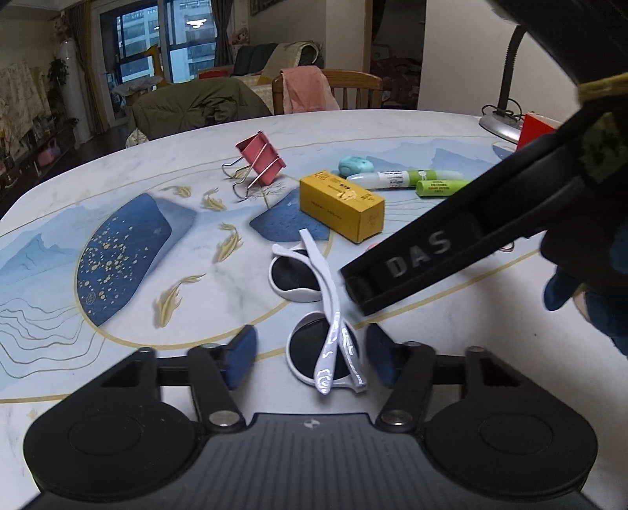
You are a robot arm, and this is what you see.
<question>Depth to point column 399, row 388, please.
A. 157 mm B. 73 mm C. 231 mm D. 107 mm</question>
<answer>B. 73 mm</answer>
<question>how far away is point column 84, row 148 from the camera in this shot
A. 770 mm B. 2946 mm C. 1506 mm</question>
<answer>B. 2946 mm</answer>
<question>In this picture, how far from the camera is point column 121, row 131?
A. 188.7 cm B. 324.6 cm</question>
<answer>B. 324.6 cm</answer>
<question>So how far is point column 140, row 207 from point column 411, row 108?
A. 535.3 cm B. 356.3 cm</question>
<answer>B. 356.3 cm</answer>
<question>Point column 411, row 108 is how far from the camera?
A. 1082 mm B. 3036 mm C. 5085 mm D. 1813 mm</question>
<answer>B. 3036 mm</answer>
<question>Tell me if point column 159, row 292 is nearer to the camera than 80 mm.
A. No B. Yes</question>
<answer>A. No</answer>
